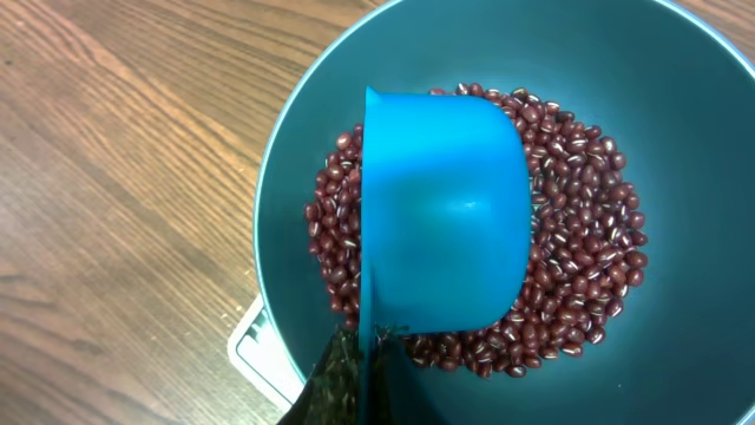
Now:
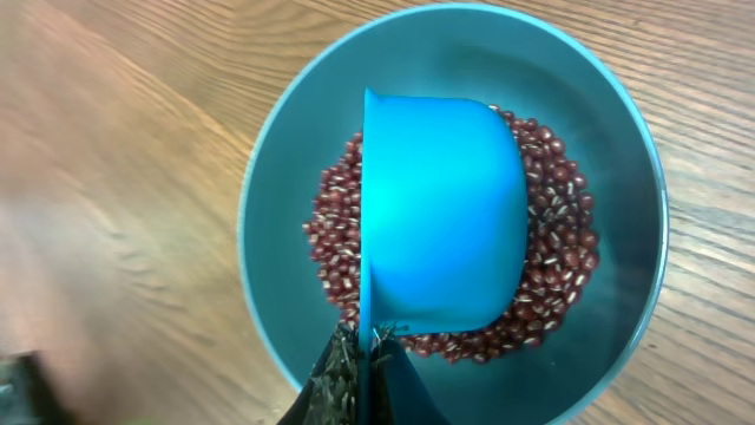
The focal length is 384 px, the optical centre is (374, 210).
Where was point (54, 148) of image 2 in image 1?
out of view
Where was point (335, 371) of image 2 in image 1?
on the gripper
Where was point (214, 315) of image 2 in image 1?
[105, 315]
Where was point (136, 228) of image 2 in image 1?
out of view
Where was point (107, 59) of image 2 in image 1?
out of view
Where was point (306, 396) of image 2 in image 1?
on the gripper
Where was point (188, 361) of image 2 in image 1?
[57, 376]
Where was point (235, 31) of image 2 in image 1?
out of view
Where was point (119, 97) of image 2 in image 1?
out of view
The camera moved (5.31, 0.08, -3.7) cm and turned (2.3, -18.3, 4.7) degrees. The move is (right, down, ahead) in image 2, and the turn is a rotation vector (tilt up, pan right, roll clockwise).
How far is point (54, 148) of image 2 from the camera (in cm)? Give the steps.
Same point in image 1: out of view, so can't triangulate
Depth by eye ≈ 49.6 cm
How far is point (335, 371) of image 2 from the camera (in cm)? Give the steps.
Same point in image 1: it moves with the camera, so can't triangulate
Depth by eye ≈ 6.9 cm
